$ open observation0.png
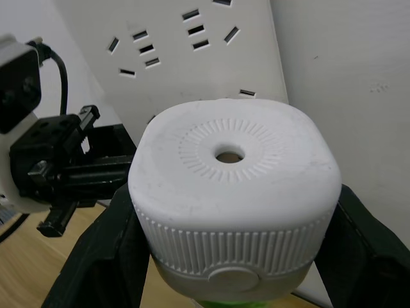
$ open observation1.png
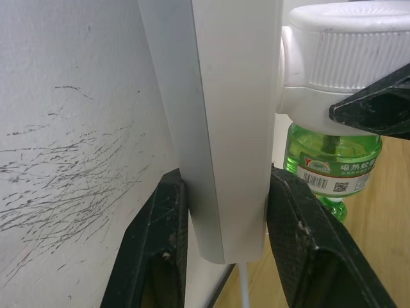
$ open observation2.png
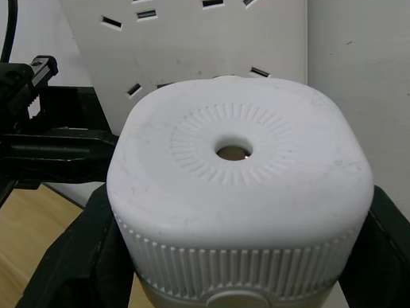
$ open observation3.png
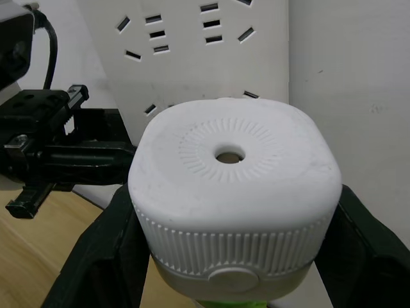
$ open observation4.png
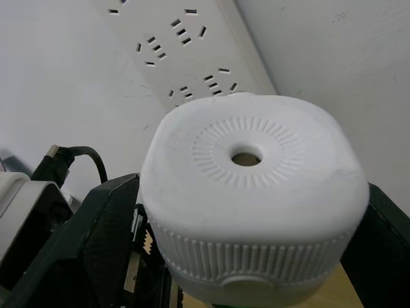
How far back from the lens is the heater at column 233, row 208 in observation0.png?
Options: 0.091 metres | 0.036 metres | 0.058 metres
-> 0.058 metres
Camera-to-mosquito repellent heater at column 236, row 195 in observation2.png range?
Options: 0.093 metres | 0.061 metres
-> 0.061 metres
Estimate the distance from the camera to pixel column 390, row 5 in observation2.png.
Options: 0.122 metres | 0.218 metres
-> 0.122 metres
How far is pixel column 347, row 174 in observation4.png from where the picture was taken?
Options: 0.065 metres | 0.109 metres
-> 0.065 metres
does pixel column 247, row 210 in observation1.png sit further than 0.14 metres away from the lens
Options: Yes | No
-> No
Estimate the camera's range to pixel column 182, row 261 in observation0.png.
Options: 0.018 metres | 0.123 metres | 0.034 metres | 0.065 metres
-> 0.065 metres
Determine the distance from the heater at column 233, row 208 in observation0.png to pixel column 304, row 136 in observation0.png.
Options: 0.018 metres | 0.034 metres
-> 0.034 metres
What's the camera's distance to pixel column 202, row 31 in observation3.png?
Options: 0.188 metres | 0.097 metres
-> 0.097 metres
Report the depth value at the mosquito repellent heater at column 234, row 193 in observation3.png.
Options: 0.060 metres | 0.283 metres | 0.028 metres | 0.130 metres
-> 0.060 metres
